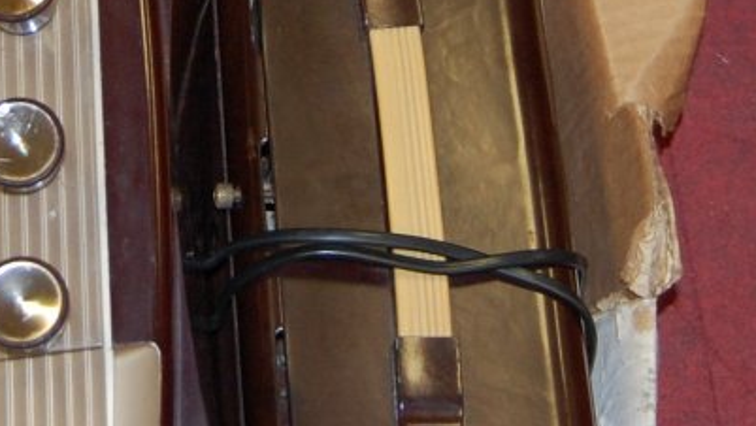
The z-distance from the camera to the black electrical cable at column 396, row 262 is 55.1 in.
